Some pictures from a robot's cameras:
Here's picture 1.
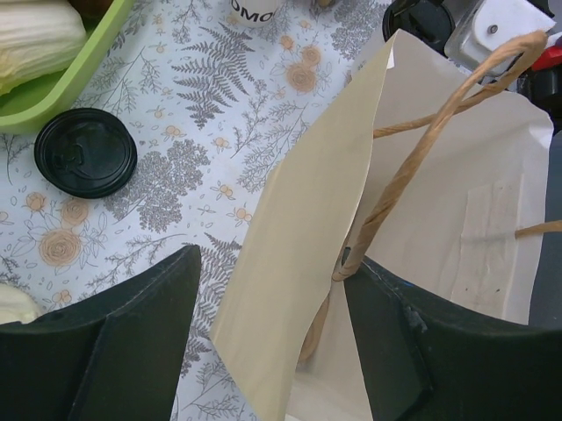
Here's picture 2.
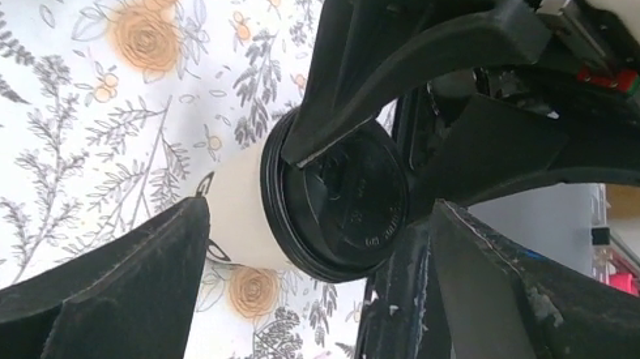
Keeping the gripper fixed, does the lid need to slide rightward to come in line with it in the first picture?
yes
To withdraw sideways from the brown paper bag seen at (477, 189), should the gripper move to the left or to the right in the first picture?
left
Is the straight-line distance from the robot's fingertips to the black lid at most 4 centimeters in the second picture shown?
no
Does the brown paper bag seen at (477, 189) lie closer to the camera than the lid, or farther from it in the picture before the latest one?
closer
